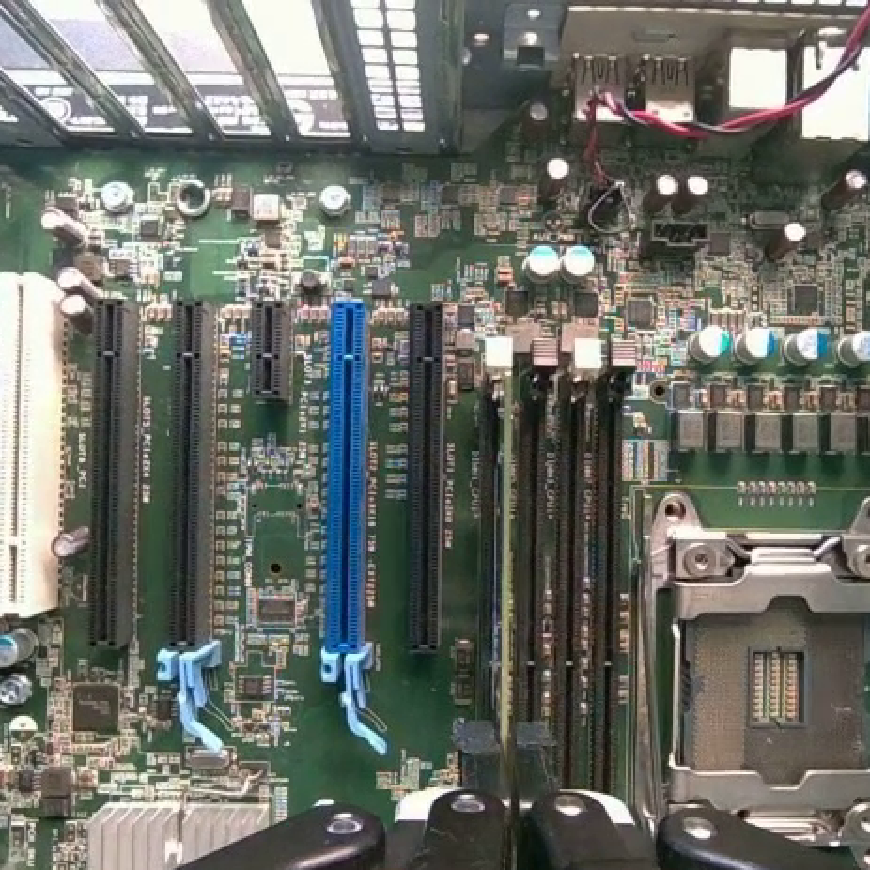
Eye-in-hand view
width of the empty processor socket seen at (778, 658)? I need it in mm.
Around 47mm across.

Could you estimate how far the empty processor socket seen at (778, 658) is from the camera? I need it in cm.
Close to 19.9cm.

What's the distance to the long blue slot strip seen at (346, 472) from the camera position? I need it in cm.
About 19.2cm from the camera.

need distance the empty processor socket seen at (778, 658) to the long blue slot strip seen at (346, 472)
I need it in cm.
About 12.6cm apart.

